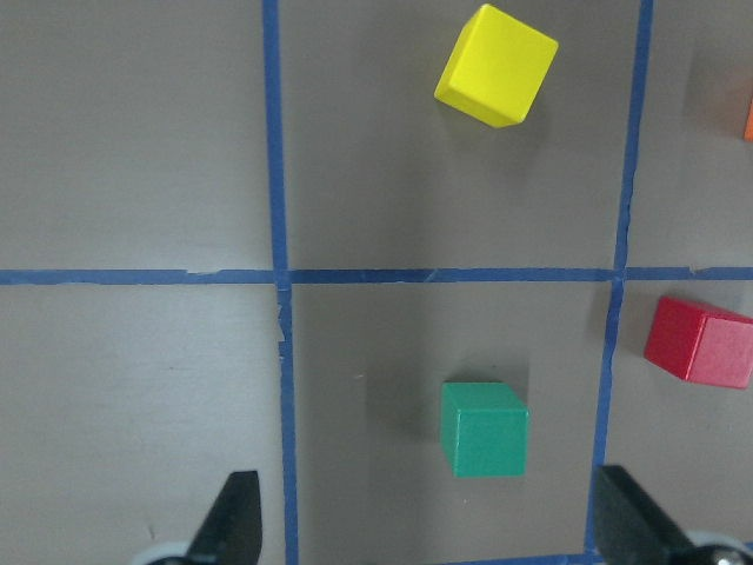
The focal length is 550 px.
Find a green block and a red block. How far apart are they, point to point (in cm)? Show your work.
Green block: pixel (485, 418), depth ≈ 35.6 cm
Red block: pixel (699, 341), depth ≈ 36.1 cm
Gap in the image plane ≈ 15.1 cm
Depth gap = 36.1 - 35.6 = 0.5 cm
Total distance = √(gap in the image plane² + depth gap²) = √(15.1² + 0.5²) = 15.1 cm
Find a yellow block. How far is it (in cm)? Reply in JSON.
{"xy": [500, 59], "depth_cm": 31.0}
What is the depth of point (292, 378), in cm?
39.0
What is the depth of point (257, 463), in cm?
40.1
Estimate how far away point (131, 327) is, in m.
0.371
